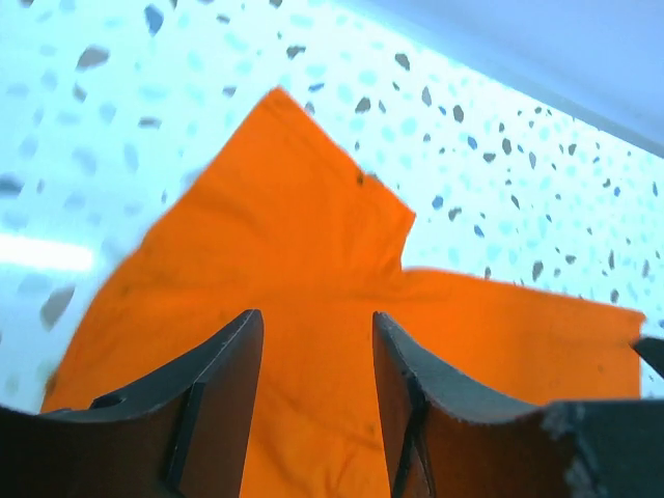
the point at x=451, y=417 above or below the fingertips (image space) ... Below.
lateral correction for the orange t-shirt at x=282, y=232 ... Left.
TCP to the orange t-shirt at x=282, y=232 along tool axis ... 14 centimeters.
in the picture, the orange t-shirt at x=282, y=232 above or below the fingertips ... Above.
